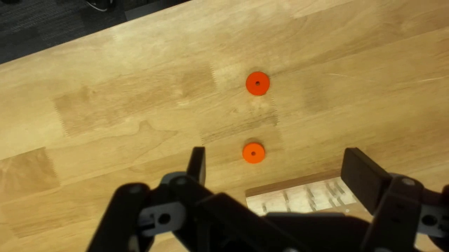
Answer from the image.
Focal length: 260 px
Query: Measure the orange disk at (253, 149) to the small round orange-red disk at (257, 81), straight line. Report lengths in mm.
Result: approx. 111mm
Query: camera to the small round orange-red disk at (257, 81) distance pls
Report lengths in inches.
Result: approx. 15.7in
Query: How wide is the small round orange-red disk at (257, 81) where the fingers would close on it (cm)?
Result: approx. 3.6cm
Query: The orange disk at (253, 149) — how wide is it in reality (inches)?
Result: approx. 1.4in
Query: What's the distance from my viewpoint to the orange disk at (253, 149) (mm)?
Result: approx. 418mm
